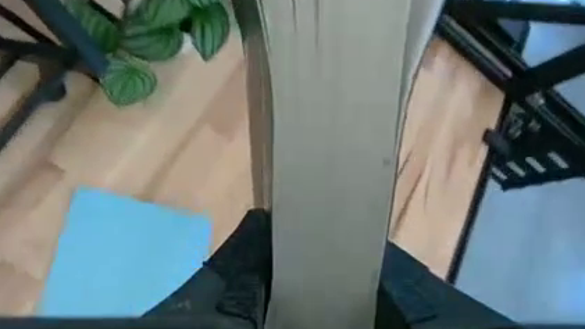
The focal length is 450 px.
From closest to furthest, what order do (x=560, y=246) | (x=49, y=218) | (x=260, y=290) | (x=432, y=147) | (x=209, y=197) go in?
(x=260, y=290) < (x=49, y=218) < (x=209, y=197) < (x=432, y=147) < (x=560, y=246)

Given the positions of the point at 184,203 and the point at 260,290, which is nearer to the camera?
the point at 260,290

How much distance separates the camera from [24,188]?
17.10 inches

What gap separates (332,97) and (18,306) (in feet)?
1.49

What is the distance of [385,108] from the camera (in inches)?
2.83

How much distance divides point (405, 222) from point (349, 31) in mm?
609

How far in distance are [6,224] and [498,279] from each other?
67.39 inches

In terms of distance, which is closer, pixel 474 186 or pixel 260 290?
pixel 260 290

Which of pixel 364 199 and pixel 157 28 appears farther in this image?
pixel 157 28

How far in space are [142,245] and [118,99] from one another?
0.16m

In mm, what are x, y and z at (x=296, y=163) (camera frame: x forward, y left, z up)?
(75, -1, 0)

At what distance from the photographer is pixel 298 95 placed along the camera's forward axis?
72mm

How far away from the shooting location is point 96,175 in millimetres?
470

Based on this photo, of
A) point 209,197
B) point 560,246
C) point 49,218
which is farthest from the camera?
point 560,246

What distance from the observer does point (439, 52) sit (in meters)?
0.77

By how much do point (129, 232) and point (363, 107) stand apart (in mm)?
449

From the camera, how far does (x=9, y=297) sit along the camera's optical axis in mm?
408

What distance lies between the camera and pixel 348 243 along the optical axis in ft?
0.26

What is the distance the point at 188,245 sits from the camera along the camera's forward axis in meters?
0.50

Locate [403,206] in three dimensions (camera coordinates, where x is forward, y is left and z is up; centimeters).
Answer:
(65.5, -15.7, -5.9)

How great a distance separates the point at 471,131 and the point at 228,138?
42.6cm

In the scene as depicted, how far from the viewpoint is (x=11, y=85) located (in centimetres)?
44.9

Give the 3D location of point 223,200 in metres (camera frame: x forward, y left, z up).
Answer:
(0.532, 0.083, -0.043)
